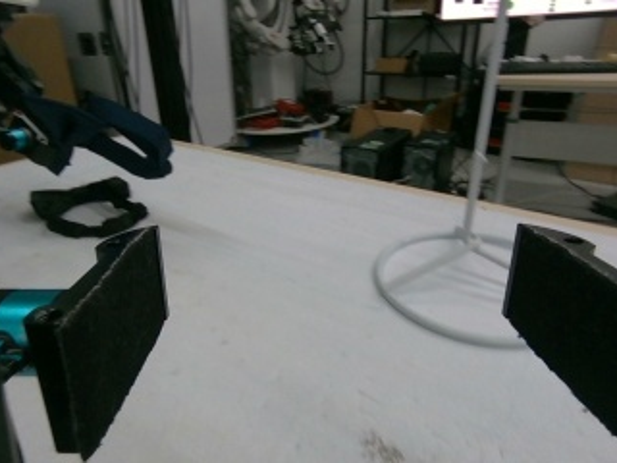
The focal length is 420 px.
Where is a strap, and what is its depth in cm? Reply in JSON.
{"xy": [51, 201], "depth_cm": 42.1}
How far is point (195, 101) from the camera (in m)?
2.448
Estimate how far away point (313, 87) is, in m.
3.639
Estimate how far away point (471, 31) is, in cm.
273.6
